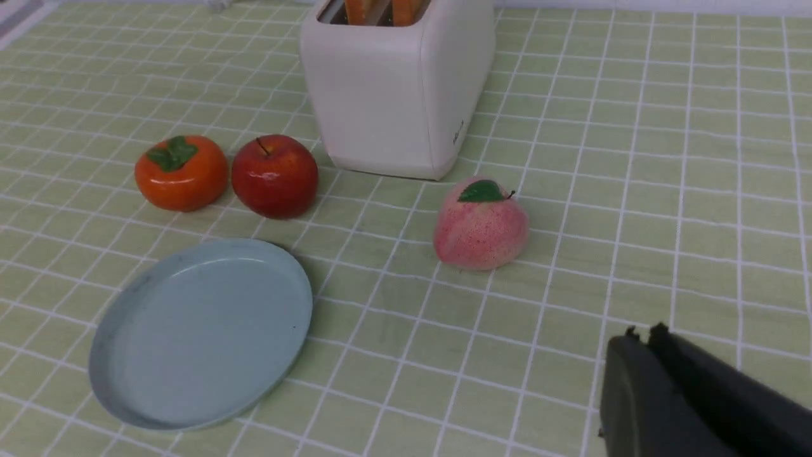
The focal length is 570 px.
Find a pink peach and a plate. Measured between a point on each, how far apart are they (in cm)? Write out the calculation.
Pink peach: pixel (483, 223), depth ≈ 45.0 cm
Plate: pixel (201, 332), depth ≈ 49.9 cm
Gap in the image plane ≈ 25.6 cm
Depth gap = 49.9 - 45.0 = 4.9 cm
Total distance = √(gap in the image plane² + depth gap²) = √(25.6² + 4.9²) = 26.1 cm
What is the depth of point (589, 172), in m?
0.56
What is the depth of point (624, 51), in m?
0.68
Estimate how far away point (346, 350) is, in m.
0.47
